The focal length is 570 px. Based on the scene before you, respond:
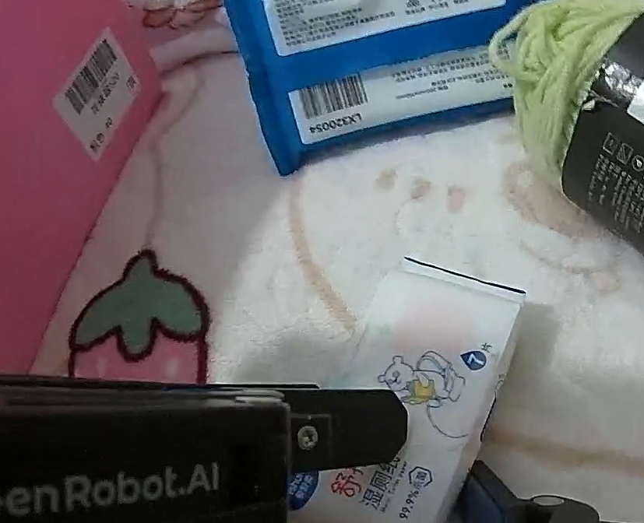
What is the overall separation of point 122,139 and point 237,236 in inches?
3.52

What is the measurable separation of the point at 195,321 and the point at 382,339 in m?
0.08

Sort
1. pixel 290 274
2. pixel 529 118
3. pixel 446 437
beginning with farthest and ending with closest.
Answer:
pixel 290 274, pixel 529 118, pixel 446 437

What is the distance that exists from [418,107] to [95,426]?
0.19 meters

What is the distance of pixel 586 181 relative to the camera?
0.16 meters

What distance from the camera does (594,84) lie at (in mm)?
146

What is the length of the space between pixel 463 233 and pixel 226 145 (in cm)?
11.3

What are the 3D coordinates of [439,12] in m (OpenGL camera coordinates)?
(0.044, 0.099, -0.210)

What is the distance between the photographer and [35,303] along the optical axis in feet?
0.70

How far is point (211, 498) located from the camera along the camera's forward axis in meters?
0.07

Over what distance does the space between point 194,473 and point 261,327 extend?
123 mm

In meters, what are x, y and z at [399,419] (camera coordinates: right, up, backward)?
(0.018, -0.037, -0.132)

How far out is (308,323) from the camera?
0.614ft

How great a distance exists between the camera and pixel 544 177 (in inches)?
7.05

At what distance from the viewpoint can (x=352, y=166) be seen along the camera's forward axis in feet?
0.73

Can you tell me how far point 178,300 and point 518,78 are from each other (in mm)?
137

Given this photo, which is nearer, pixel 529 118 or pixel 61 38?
pixel 529 118

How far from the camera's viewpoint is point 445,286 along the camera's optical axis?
0.516 feet

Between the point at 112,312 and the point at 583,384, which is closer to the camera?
the point at 583,384

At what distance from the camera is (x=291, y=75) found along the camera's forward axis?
0.22 metres

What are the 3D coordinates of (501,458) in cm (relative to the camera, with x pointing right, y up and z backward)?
(4.9, -5.3, -14.6)

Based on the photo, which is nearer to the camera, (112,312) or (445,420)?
(445,420)

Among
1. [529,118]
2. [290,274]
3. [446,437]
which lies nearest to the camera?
[446,437]
